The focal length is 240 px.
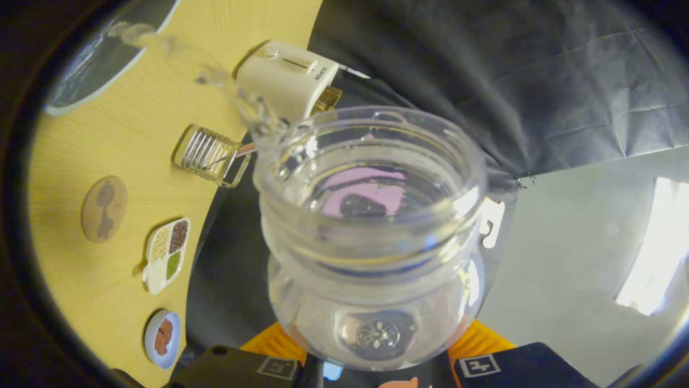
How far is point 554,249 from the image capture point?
35.12 inches

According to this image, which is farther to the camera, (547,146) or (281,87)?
(547,146)

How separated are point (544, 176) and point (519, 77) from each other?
79.3 cm

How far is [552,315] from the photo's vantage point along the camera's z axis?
29.84 inches

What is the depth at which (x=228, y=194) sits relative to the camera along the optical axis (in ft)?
2.298

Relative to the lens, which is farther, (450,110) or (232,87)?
(450,110)

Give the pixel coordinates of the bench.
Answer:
(130, 132)

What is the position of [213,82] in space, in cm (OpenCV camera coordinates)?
(-21.5, -20.0, 29.2)

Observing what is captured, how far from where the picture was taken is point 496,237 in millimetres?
1035

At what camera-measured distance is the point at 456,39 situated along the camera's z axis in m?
0.590

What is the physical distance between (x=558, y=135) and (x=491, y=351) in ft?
4.043

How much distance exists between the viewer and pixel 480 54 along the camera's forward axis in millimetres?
607

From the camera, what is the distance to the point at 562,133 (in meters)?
0.722

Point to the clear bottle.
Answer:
[370,241]

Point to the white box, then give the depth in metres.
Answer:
(285, 78), 0.340 metres

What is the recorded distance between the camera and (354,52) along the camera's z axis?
2.574ft

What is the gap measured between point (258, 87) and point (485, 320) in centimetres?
150.1

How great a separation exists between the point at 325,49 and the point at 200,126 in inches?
28.68

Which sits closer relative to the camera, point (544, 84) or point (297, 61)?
point (297, 61)

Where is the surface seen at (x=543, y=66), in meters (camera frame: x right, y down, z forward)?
(0.689, -0.571, 0.507)
